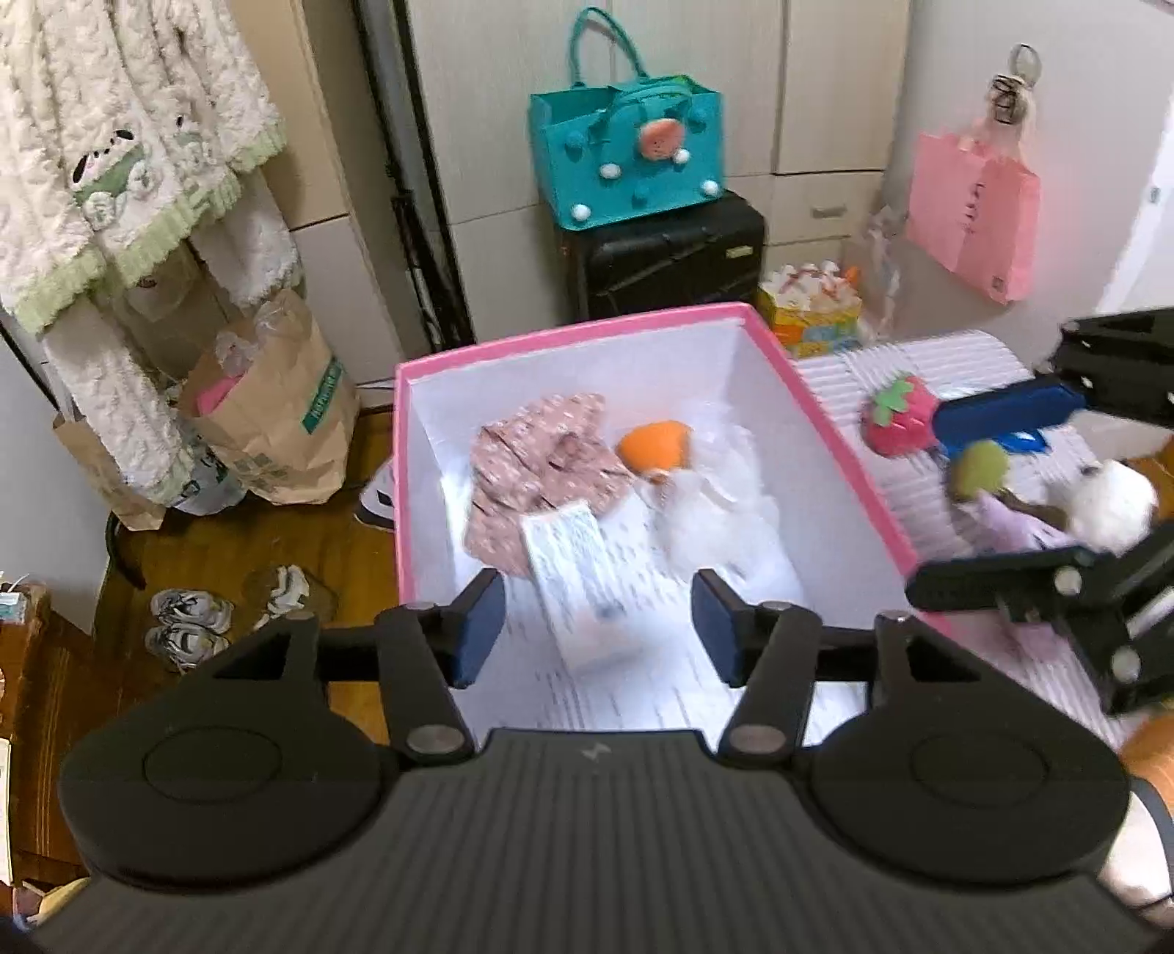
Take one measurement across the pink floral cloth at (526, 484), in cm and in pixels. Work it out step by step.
Actual size ≈ 10.5 cm
Edges: (464, 535), (601, 424)
Size in pixels = sqrt((601 - 464)^2 + (535 - 424)^2) = 176 px
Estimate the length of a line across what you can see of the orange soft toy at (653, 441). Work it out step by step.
Actual size ≈ 3.2 cm
Edges: (650, 423), (659, 472)
Size in pixels = sqrt((659 - 650)^2 + (472 - 423)^2) = 50 px
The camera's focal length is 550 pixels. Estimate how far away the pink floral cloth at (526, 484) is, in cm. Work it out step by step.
Depth = focal length * actual size / size in pixels = 550 * 10.5 / 176 = 32.8 cm
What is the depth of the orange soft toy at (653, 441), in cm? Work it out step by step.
Depth = focal length * actual size / size in pixels = 550 * 3.2 / 50 = 35.2 cm
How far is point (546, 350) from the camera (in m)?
0.300
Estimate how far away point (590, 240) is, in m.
0.832
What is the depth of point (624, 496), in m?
0.326
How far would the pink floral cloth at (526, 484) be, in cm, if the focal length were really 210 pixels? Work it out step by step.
Depth = focal length * actual size / size in pixels = 210 * 10.5 / 176 = 12.5 cm
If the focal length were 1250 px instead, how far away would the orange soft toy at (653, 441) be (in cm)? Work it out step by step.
Depth = focal length * actual size / size in pixels = 1250 * 3.2 / 50 = 80.0 cm
